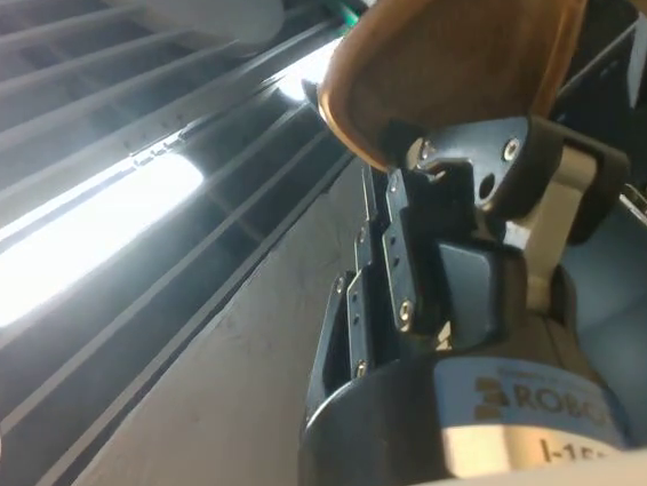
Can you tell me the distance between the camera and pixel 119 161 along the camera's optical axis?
2.452 meters

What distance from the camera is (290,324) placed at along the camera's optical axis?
8.522 feet

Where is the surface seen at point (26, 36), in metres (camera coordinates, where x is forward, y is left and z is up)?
(2.667, 1.127, 0.786)

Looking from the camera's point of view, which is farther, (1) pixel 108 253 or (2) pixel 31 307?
(1) pixel 108 253

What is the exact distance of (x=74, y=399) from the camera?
2000mm

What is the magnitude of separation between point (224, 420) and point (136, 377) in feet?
0.980

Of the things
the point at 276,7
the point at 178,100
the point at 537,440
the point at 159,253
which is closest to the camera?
the point at 537,440

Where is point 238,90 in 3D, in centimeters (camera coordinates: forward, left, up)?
(326.1, 39.8, 71.1)

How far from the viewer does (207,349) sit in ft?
7.466

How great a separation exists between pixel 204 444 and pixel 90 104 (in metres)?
1.407

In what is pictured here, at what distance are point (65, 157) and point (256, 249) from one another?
0.788 meters

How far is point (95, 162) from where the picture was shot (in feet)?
7.853

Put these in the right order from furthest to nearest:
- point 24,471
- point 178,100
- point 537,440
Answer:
point 178,100 > point 24,471 > point 537,440

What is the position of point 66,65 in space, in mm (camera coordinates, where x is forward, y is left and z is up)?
(2731, 999, 690)

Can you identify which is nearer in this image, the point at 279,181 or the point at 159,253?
the point at 159,253

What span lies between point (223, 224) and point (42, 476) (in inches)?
47.80

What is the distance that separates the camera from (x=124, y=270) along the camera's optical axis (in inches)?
93.47

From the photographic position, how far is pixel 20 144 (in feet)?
8.007

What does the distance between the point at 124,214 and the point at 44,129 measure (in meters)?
0.461

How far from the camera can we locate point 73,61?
2771mm

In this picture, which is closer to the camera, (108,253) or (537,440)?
(537,440)

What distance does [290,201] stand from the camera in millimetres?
3159

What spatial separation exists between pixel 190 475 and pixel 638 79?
8.847ft
